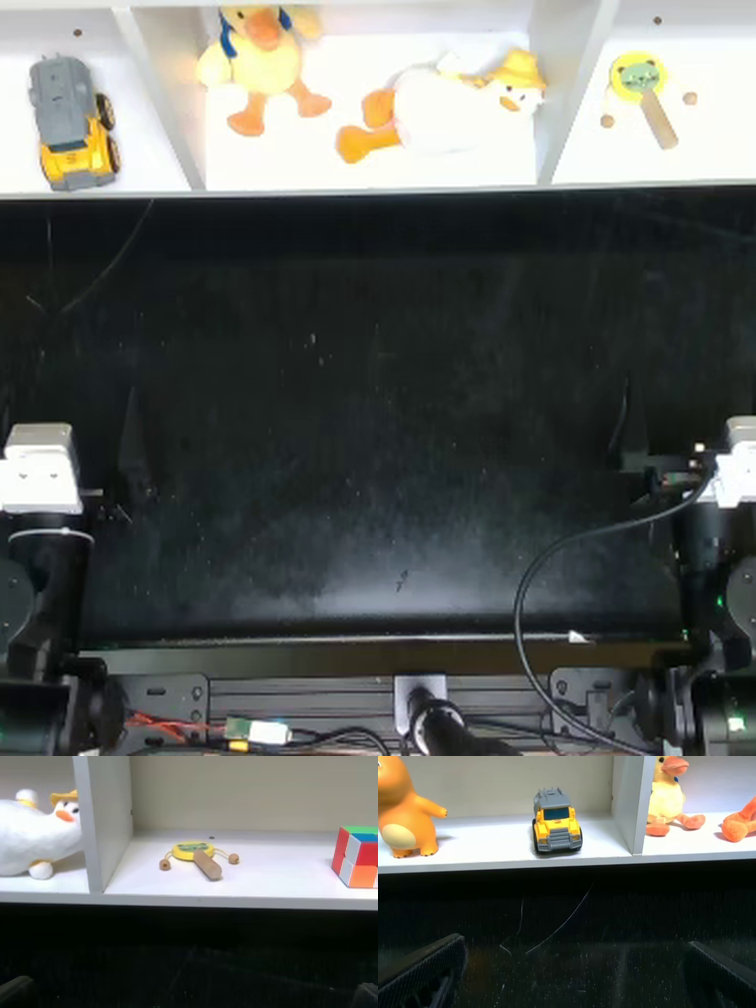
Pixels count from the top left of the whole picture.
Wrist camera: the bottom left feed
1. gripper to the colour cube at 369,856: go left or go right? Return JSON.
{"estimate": "right"}
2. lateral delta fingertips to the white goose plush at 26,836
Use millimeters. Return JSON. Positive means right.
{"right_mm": -168}
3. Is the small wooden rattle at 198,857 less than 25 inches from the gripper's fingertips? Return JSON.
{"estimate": true}
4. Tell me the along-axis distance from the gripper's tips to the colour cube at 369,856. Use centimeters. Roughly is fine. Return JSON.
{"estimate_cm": 23}
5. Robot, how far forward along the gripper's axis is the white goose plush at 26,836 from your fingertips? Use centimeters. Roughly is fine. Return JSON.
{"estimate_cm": 22}
